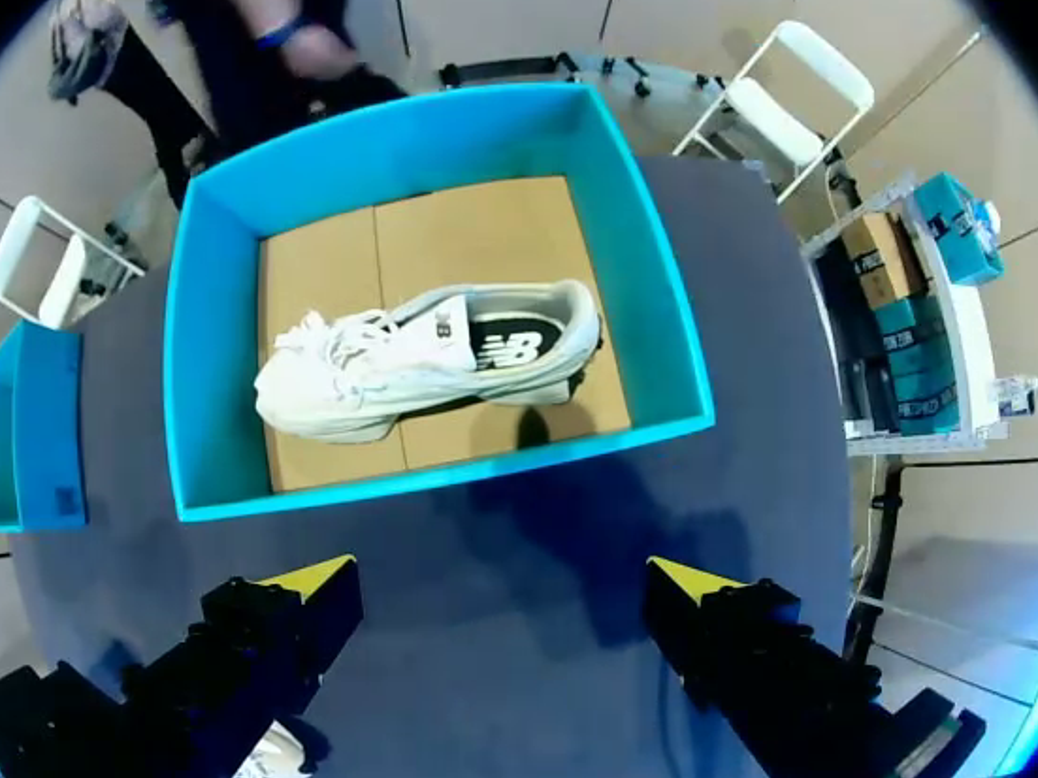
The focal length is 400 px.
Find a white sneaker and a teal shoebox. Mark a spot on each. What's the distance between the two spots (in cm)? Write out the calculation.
White sneaker: pixel (340, 381), depth: about 26.8 cm
Teal shoebox: pixel (486, 134), depth: about 29.6 cm
Offset across the image: about 25.5 cm
Depth offset = 29.6 - 26.8 = 2.8 cm
Distance = sqrt(offset across the image^2 + depth offset^2) = sqrt(25.5^2 + 2.8^2) = 25.7 cm
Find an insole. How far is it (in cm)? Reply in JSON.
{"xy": [507, 341], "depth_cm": 31.8}
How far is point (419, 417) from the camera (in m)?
0.355
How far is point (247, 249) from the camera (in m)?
0.333
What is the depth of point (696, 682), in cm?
6.6
